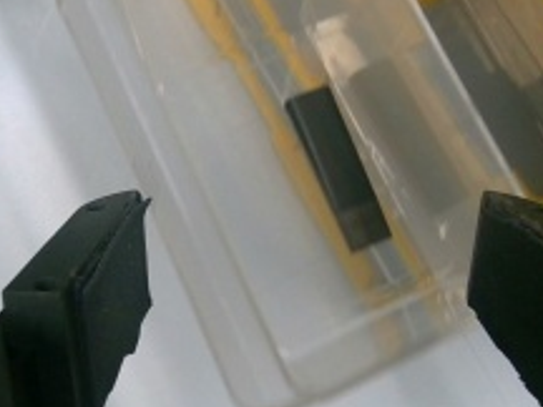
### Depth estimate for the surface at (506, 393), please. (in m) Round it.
That's 0.40 m.

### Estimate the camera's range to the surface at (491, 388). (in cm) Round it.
It's about 40 cm away.

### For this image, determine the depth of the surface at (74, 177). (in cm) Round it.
41 cm.

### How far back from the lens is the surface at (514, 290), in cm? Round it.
Roughly 9 cm from the viewpoint.

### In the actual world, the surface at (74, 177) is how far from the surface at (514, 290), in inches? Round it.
Around 15 in, point to point.

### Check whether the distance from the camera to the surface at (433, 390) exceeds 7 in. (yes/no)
yes

